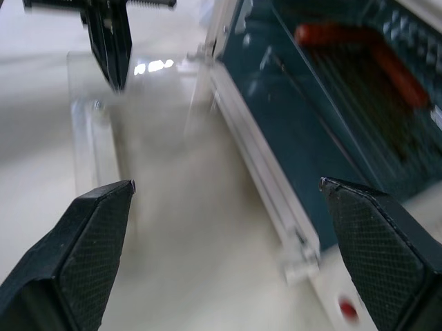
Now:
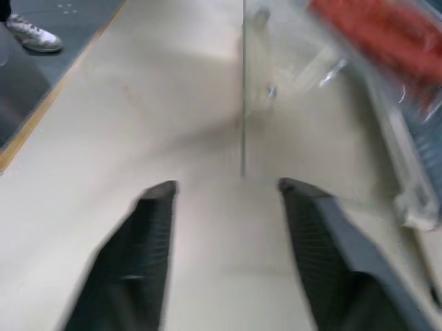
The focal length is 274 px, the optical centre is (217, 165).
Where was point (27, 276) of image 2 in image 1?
out of view
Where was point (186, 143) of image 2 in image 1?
hidden
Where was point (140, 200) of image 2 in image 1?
on the gripper
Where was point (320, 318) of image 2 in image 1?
on the gripper
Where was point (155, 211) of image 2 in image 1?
on the gripper
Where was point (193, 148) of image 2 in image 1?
hidden
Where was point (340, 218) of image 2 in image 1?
on the gripper
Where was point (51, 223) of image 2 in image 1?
out of view
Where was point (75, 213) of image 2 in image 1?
out of view
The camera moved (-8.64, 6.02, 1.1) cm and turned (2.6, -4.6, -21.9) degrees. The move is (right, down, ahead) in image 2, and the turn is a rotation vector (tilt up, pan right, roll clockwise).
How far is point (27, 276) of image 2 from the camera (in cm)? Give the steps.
Same point in image 1: out of view, so can't triangulate
Depth ≈ 13.0 cm
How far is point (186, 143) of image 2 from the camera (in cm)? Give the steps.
Same point in image 1: hidden, so can't triangulate
Depth ≈ 20.6 cm
